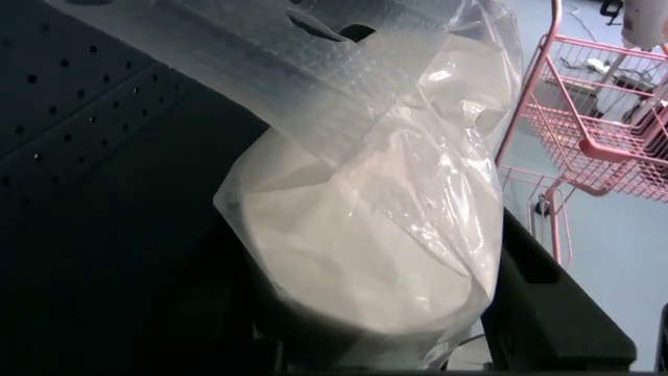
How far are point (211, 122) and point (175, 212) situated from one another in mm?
111

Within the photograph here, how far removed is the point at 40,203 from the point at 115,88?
109mm

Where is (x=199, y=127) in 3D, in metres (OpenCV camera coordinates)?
(-0.135, -0.067, 0.348)

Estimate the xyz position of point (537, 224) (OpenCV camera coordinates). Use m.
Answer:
(0.873, 0.127, 1.470)

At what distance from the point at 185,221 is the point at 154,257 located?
0.120 ft

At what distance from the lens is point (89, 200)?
0.28 metres

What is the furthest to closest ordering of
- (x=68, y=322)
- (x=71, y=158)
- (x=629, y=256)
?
(x=629, y=256), (x=71, y=158), (x=68, y=322)

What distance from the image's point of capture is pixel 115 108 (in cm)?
30.2

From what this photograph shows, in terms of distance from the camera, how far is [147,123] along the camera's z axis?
1.117 feet

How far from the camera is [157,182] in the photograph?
301 mm

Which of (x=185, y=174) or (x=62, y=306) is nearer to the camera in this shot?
(x=62, y=306)

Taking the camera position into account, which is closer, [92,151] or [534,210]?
[92,151]

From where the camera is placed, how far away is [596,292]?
126.2cm

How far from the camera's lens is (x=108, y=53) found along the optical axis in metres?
0.28

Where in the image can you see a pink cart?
[605, 115]

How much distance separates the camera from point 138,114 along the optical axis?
32.7cm

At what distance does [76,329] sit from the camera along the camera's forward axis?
22.1 centimetres

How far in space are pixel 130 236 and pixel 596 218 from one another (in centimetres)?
178.5
